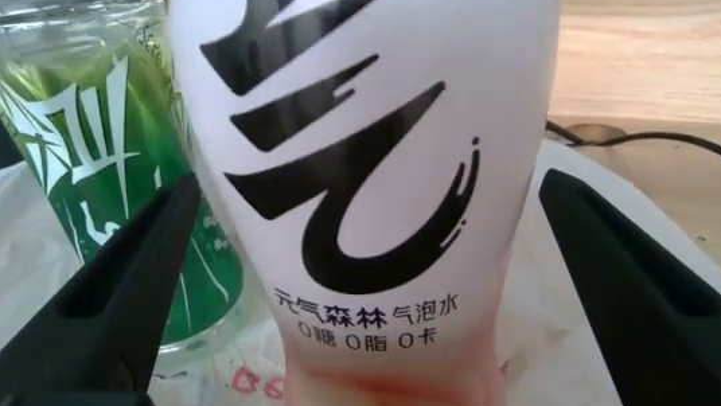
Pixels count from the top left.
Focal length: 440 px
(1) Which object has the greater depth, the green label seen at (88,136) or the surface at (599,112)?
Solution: Probably the surface at (599,112).
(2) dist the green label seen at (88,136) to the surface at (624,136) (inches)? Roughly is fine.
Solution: Roughly 14 inches.
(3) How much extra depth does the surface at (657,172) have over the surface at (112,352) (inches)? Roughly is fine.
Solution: 10 inches.
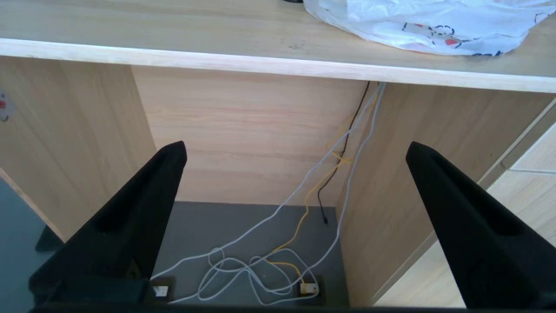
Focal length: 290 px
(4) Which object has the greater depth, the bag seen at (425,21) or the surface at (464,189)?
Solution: Probably the bag seen at (425,21).
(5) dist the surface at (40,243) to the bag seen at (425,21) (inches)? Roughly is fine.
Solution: Roughly 54 inches.
